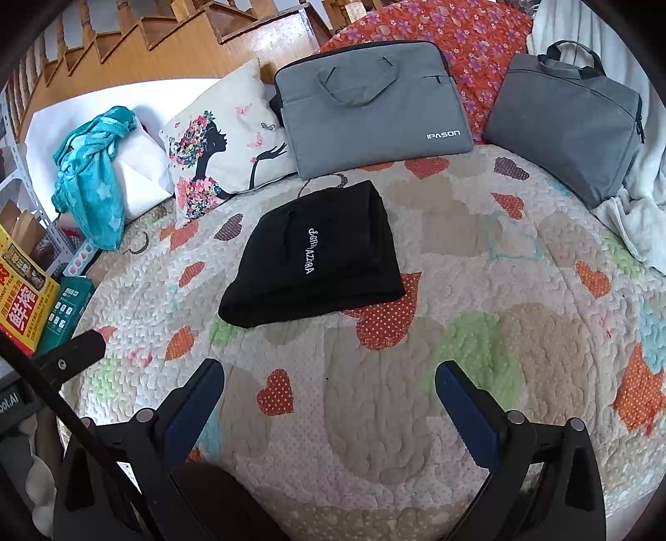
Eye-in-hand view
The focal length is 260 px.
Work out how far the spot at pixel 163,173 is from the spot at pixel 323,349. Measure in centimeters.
Close to 78.2 centimeters.
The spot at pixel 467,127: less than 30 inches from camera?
Yes
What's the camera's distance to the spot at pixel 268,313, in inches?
It's 10.7 inches away.
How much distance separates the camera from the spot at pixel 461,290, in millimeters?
Maybe 232 millimeters.
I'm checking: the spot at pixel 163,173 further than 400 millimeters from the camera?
Yes
